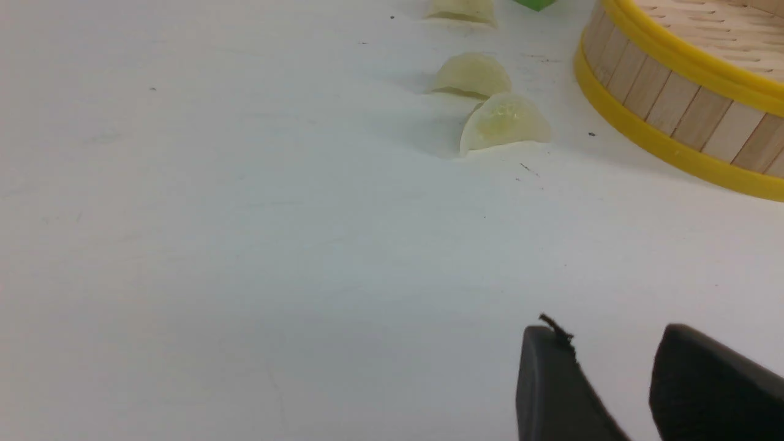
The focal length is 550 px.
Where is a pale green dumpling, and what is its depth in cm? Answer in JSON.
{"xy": [507, 121], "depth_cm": 34.7}
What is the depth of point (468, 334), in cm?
24.8
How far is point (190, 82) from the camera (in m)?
0.362
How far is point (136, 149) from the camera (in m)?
0.313
